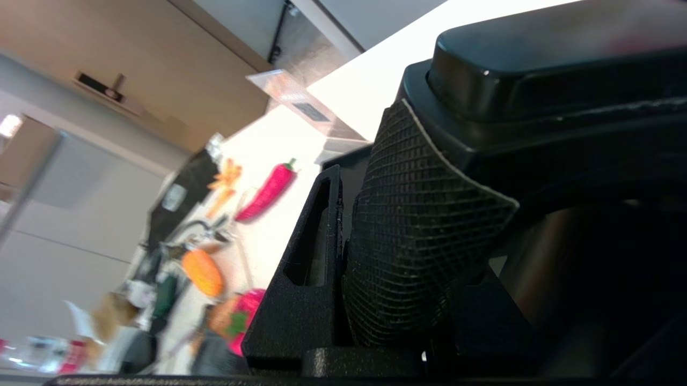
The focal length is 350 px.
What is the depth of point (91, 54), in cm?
198.1
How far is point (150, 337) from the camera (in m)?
0.661
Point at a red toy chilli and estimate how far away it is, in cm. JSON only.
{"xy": [282, 175], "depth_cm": 57.0}
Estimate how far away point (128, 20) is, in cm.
218.8
